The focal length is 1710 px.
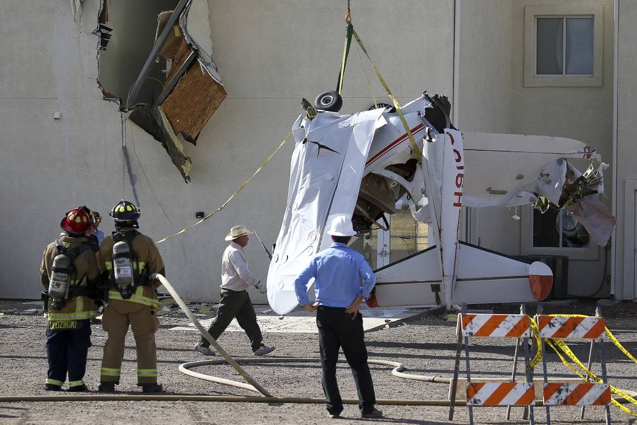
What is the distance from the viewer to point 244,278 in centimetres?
2237

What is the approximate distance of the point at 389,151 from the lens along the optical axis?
920 inches

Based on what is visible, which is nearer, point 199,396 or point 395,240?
point 199,396

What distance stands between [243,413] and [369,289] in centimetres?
163

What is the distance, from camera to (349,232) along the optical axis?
15.1 m

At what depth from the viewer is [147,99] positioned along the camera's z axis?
3819cm

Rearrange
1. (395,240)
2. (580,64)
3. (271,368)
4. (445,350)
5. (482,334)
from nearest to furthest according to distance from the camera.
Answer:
(482,334) → (271,368) → (445,350) → (395,240) → (580,64)

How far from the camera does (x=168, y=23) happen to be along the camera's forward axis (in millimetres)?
33437

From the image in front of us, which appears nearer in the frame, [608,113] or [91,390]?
[91,390]

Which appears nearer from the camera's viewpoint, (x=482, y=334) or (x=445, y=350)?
(x=482, y=334)

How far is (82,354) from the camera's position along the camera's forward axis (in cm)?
1706

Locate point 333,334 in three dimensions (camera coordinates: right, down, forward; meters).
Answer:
(0.13, 1.06, 14.90)

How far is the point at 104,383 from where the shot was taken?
55.4ft

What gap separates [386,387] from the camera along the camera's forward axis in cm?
1806

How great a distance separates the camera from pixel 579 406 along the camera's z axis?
52.0 feet

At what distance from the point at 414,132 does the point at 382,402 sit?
838 cm

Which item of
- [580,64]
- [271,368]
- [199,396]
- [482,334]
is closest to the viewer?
[482,334]

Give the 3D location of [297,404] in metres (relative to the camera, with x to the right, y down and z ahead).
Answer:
(-0.20, 1.80, 16.05)

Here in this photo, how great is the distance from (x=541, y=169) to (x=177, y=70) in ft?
31.1

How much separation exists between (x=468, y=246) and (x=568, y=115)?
19130mm

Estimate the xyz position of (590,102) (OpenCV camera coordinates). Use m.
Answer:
(6.56, -2.66, 41.25)

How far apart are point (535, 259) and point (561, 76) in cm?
555

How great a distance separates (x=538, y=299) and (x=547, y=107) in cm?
1991
